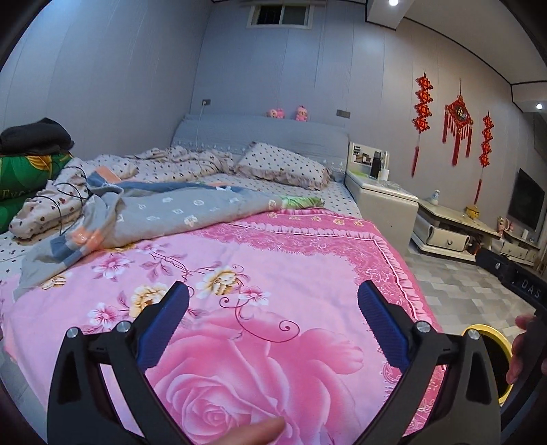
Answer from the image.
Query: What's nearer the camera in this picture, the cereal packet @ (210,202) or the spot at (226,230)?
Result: No cereal packet visible
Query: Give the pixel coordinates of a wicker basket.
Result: Wicker basket not visible
